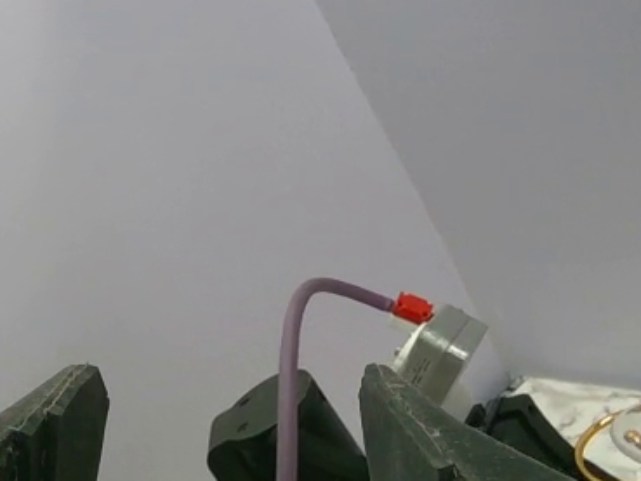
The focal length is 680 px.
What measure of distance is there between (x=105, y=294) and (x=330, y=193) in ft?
1.097

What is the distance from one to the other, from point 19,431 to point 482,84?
2.566ft

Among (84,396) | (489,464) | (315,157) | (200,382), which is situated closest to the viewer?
(489,464)

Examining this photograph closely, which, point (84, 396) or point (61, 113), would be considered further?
point (61, 113)

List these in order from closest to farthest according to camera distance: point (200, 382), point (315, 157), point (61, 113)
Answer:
point (61, 113) → point (200, 382) → point (315, 157)

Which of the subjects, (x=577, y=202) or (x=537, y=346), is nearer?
(x=577, y=202)

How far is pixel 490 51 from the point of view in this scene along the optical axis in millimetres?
784

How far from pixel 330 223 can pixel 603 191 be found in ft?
1.096

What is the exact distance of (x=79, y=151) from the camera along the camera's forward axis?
2.508 feet

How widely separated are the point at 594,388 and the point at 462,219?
28.6cm

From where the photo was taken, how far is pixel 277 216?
890 mm

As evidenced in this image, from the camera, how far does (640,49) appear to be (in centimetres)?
66.0

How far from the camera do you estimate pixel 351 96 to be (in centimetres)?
96.1

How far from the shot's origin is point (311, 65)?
0.931 meters

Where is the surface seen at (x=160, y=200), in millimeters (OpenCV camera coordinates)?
(-193, -48, 810)

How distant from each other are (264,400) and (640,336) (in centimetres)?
64.1

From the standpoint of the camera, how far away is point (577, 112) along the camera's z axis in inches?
29.36

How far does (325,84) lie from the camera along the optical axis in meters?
0.941

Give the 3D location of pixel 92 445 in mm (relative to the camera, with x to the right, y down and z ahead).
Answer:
(-46, 41, 130)

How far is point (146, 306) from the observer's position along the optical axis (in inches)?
31.19

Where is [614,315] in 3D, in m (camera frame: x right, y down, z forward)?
(0.356, 0.093, 0.860)

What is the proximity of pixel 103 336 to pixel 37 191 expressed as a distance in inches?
7.04

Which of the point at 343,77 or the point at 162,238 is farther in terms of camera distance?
the point at 343,77
